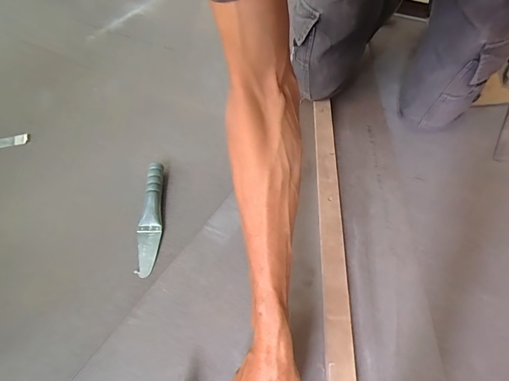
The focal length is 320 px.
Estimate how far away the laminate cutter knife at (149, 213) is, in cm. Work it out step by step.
Edges: (161, 163), (141, 278)
Real size parallel to the image plane ~ 18.6 cm
Size in pixels = sqrt((161 - 141)**2 + (278 - 163)**2) = 117 px
Distance = focal length * real size / size in pixels = 320 * 18.6 / 117 = 50.9 cm
